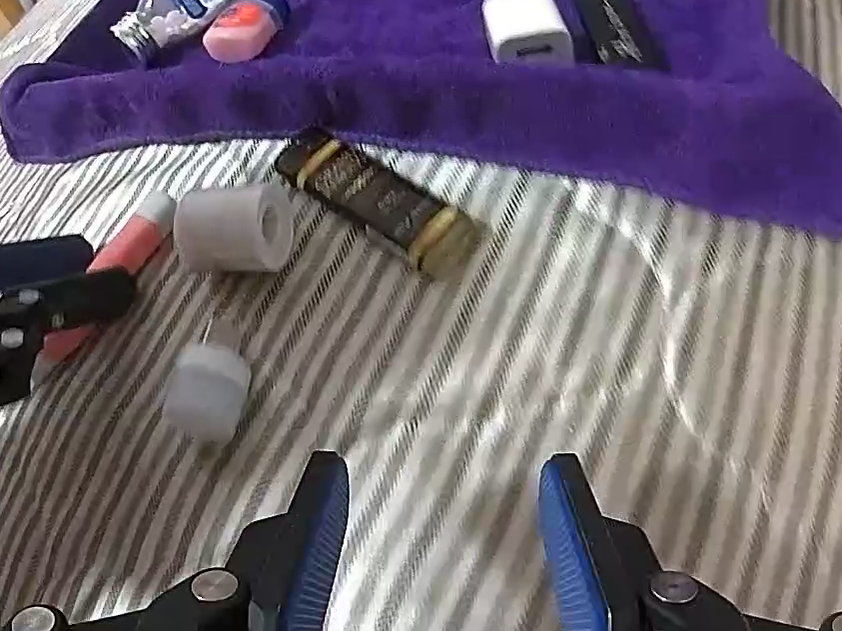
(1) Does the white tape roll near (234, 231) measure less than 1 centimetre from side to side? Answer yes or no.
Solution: No.
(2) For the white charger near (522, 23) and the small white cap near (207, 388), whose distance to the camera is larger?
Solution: The white charger.
